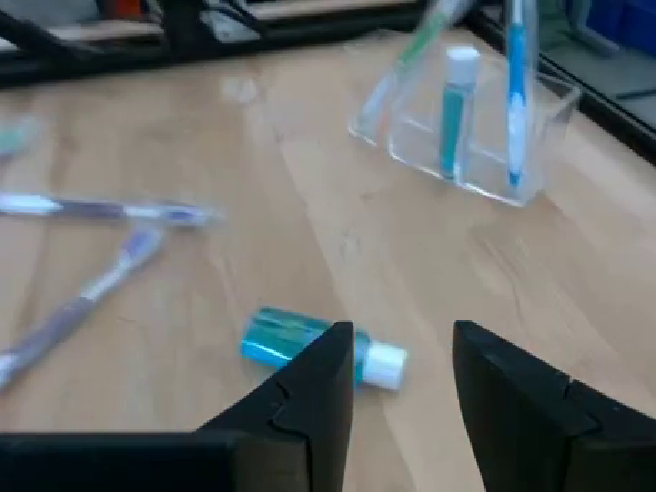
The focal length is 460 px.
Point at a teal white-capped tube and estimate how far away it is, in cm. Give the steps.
Position in the image: (459, 93)
Edges: (451, 179), (464, 45)
Apparent span = √((464 − 451)² + (179 − 45)²) = 135 px
Physical span ≈ 10.0 cm
Distance from the camera = focal length × physical span / apparent span = 460 × 10.0 / 135 = 34.1 cm
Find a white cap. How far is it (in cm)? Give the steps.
Position in the image: (386, 356)
Edges: (378, 386), (389, 345)
Apparent span = √((389 − 378)² + (386 − 345)²) = 42 px
Physical span ≈ 2.2 cm
Distance from the camera = focal length × physical span / apparent span = 460 × 2.2 / 42 = 24.1 cm
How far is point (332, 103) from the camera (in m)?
0.48
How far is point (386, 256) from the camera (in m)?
0.32
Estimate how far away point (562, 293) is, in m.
0.30
